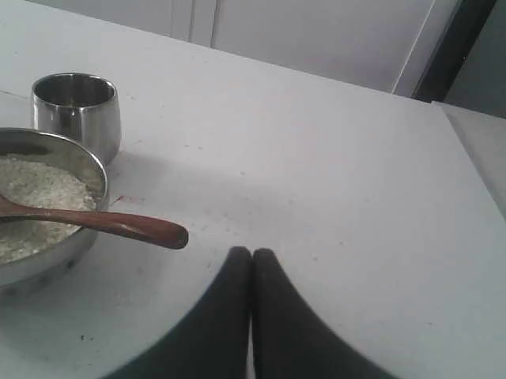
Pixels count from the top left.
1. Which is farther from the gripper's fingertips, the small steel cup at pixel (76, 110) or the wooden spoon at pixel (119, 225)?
the small steel cup
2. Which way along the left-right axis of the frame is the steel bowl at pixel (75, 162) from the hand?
left
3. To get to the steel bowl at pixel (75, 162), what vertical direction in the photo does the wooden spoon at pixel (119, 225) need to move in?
up
